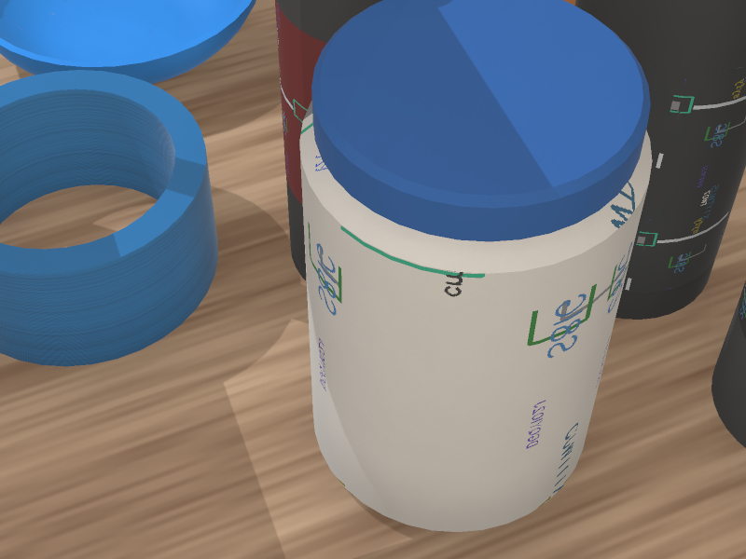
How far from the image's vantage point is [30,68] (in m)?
0.486

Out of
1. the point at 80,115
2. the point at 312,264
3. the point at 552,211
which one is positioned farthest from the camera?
the point at 80,115

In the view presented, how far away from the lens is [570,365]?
13.00 inches

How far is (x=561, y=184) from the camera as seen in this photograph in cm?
27.9

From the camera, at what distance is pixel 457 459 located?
34.9 centimetres

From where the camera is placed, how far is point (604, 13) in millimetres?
359

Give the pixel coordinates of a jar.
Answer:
[466, 249]

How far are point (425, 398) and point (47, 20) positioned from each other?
0.296m

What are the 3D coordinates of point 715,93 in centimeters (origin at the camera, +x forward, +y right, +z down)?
(36.2, 9.9, -5.4)

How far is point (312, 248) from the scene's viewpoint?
32.3 cm

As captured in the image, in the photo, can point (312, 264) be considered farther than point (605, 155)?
Yes

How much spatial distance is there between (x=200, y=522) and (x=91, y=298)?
7.9 cm

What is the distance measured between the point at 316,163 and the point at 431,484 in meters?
0.107

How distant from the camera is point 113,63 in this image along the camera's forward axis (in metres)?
0.476

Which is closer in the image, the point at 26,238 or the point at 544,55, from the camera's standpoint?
the point at 544,55

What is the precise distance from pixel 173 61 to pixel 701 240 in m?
0.209

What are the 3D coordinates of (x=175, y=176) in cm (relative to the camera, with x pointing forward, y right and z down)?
(41.7, -6.5, -3.4)

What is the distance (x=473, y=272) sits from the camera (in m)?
0.289
